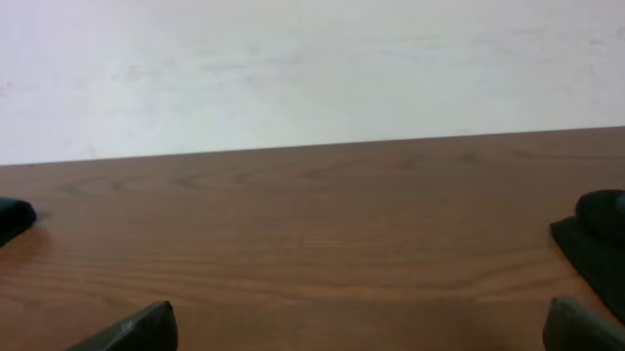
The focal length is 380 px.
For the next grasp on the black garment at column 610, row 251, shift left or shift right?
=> Right.
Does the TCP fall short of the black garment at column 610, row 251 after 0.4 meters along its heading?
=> No.
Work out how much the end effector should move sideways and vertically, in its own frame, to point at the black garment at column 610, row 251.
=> 0.221 meters right, 0.110 meters down.
